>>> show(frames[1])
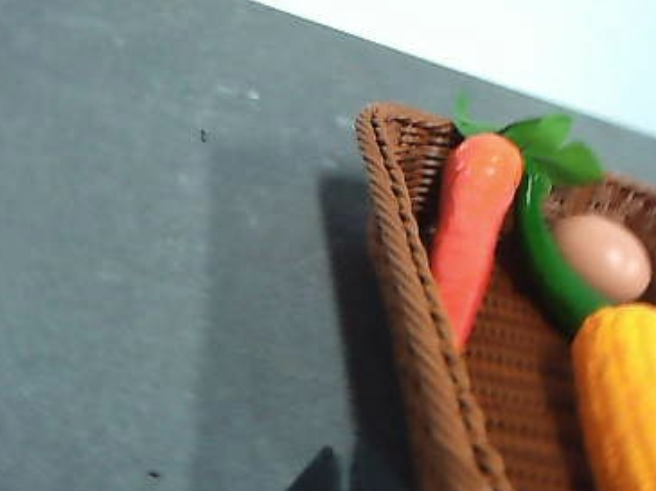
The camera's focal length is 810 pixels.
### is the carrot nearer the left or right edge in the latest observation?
right

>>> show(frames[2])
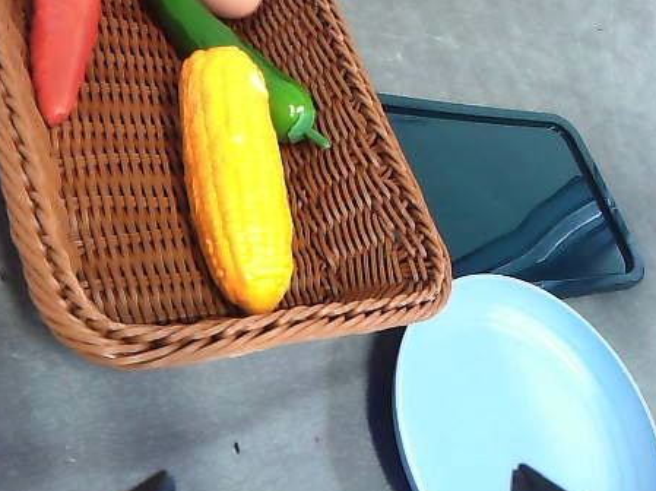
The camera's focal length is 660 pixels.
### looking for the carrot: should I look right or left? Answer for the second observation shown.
left

